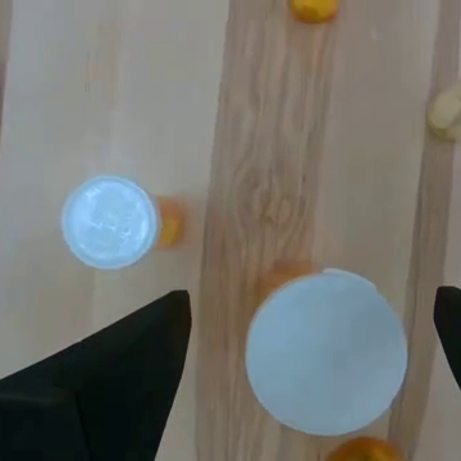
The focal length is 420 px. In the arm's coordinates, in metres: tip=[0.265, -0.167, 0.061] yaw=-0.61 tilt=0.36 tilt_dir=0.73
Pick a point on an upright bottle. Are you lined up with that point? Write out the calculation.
Upright bottle: pixel (327, 348)
Spot straight below the gripper: (308, 303)
Offset right in the image ≈ 0.005 m
Offset up in the image ≈ -0.012 m
Image right, in the arm's axes = (cos(yaw), sin(yaw)) = (cos(-0.61), sin(-0.61)) = (0.820, -0.573)
Image up, in the arm's axes = (-sin(yaw), cos(yaw)) = (0.573, 0.820)
Move = offset right · image right + offset up · image up = 0.005 · (0.820, -0.573) + (-0.012) · (0.573, 0.820) = (-0.003, -0.013) m
Goal = tip + move = (0.265, -0.167) + (-0.003, -0.013) = (0.262, -0.180) m
Distance to move = √((-0.003)² + (-0.013)²) = 0.013 m
Lined up (within 0.02 m)? 0.013 < 0.02, so yes
